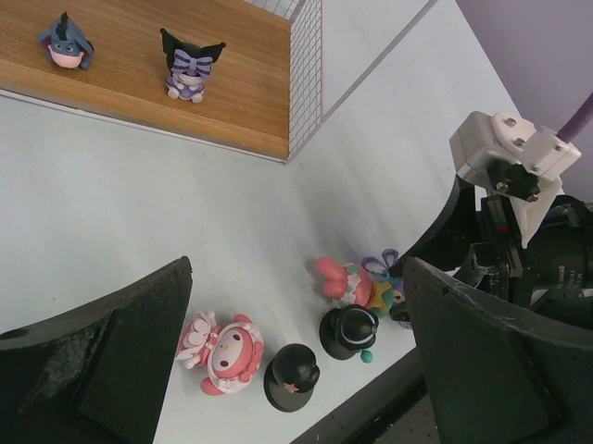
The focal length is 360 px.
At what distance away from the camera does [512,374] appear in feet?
0.239

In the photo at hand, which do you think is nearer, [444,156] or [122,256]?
[122,256]

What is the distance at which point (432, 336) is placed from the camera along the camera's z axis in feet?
0.382

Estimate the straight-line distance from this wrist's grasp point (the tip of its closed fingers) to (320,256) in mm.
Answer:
209

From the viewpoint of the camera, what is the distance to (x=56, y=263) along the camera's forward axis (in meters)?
0.256

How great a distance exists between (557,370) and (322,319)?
283 mm

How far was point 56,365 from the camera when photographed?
6.8 centimetres

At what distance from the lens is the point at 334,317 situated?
0.320 metres

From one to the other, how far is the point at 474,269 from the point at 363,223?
181 mm

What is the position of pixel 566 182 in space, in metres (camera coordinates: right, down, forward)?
(0.506, -0.080, 0.680)

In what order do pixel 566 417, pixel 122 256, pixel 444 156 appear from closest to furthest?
1. pixel 566 417
2. pixel 122 256
3. pixel 444 156

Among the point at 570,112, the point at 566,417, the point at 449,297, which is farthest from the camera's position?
the point at 570,112

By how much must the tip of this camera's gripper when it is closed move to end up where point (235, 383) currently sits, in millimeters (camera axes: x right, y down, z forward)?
(-43, 93, 102)

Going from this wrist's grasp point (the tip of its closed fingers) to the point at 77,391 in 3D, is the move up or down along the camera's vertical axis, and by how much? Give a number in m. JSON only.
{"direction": "down", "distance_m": 0.017}

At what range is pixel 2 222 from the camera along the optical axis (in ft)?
0.815

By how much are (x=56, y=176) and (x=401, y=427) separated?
367 millimetres

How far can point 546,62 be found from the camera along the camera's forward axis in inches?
25.82

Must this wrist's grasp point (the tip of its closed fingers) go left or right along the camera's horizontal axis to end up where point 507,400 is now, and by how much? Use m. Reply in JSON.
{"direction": "right", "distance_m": 0.045}

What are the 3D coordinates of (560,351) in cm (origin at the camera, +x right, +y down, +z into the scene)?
(4.4, 2.1, 6.0)

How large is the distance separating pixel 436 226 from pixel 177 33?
30.3cm

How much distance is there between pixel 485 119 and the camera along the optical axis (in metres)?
0.207

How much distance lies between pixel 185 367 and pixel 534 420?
251 mm

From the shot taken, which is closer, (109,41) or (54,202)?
(54,202)

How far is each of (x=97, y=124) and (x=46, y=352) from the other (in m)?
0.286

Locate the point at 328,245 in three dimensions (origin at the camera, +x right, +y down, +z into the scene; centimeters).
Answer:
(2.9, 2.1, 36.6)

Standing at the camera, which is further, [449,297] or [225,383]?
[225,383]

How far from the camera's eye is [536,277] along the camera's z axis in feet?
0.778
